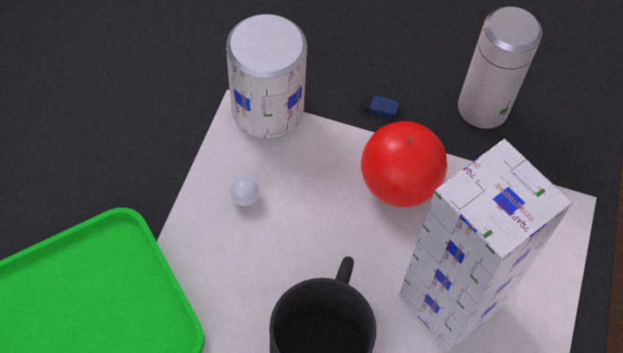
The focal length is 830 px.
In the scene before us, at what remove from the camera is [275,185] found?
0.81 m

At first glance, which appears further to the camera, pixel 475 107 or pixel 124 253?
pixel 475 107

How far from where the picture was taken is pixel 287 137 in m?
0.84

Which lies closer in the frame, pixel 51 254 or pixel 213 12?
pixel 51 254

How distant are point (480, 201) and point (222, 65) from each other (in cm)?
39.2

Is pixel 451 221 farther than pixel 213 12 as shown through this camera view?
No

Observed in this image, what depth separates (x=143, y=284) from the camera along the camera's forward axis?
755mm

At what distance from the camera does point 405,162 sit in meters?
0.75

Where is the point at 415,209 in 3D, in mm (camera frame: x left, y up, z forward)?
(-101, -32, 807)

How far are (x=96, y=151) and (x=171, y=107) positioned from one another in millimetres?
88

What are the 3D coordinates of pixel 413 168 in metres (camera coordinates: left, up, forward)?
(-0.091, 0.007, 0.749)

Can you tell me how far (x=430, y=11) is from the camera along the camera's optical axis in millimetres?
933

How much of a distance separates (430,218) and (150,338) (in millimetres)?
277

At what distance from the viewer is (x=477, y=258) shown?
0.59 m

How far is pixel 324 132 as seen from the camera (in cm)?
84.7

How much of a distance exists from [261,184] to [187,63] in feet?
0.55

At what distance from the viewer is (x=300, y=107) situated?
0.82 meters
